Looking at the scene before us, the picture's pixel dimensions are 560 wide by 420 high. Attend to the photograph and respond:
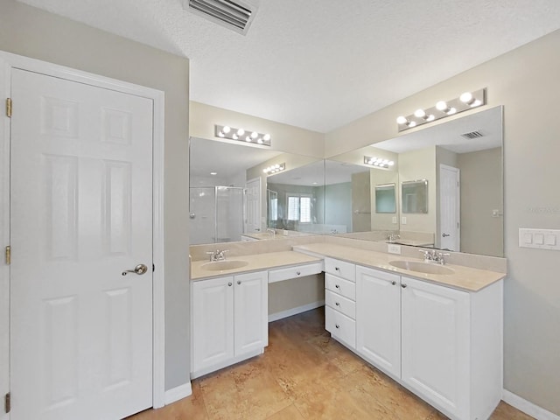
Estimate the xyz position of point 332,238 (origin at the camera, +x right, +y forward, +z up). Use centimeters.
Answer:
(72, 317, -39)

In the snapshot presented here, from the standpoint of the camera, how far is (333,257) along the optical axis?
2.28 m

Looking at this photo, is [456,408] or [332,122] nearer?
[456,408]

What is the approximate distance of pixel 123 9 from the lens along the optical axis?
1.29 meters

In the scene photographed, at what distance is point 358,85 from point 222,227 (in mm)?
1897

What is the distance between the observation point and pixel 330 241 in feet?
10.5

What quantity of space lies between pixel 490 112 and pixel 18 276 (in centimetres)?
320

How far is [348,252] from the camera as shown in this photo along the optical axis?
2.51 metres

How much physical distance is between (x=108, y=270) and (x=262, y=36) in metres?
1.79

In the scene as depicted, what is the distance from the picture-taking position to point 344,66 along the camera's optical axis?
5.92 feet

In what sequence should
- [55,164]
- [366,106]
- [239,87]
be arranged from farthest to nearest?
1. [366,106]
2. [239,87]
3. [55,164]

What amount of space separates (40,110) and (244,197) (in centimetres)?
170

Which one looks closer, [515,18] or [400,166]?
[515,18]

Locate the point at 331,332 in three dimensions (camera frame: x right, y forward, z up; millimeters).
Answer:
(520, 2340, -1241)

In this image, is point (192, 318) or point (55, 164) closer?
point (55, 164)

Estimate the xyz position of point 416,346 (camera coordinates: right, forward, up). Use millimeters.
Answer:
(946, 1600, -952)

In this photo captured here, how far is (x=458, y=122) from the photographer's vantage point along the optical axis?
191 cm

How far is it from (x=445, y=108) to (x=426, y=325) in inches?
68.3

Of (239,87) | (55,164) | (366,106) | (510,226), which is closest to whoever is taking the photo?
(55,164)

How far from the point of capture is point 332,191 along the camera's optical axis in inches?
125

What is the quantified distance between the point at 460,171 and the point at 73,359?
3.03 meters

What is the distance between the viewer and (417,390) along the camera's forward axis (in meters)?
1.59

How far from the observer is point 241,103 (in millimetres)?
2385
